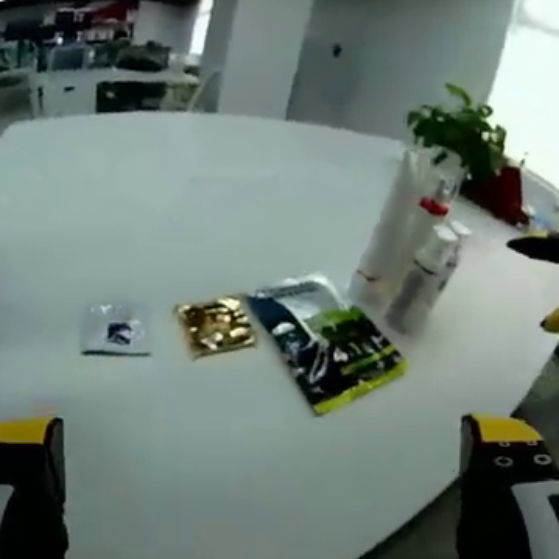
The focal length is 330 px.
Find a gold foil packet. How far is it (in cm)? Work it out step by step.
Location: (218, 326)
Edges: (185, 332), (249, 319)
Apparent span = sqrt((249 - 185)^2 + (332 - 319)^2) = 65 px
Real span ≈ 6.4 cm
Depth = focal length * real span / apparent span = 330 * 6.4 / 65 = 32.5 cm
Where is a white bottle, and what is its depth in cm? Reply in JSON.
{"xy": [408, 310], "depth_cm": 33.6}
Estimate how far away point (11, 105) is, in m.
1.27
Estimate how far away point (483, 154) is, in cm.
83.4
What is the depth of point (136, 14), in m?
3.84
